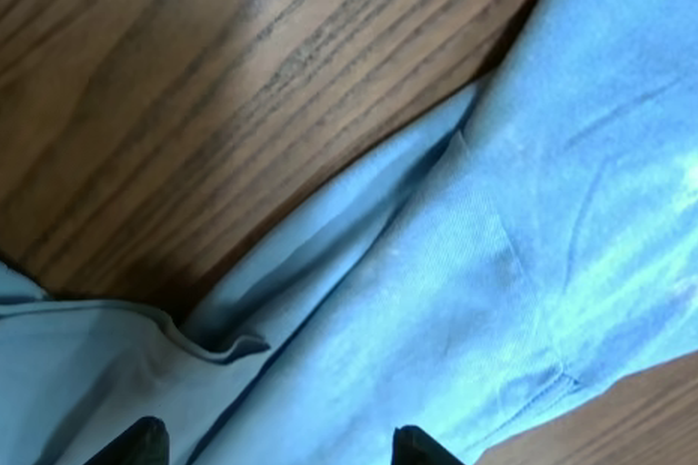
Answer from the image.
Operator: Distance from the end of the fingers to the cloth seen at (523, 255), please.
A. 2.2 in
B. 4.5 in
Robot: B
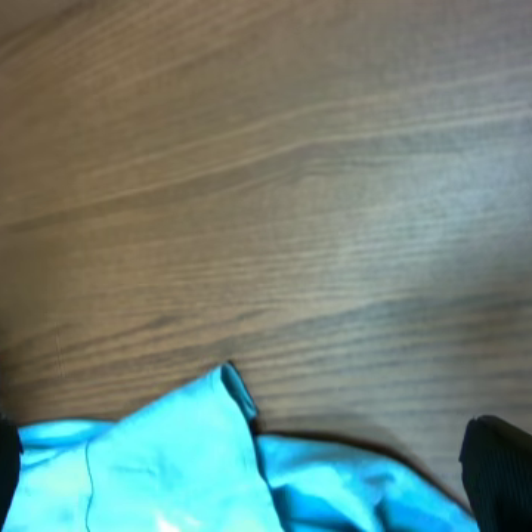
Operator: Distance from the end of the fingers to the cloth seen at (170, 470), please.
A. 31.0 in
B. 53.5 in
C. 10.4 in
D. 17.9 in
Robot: C
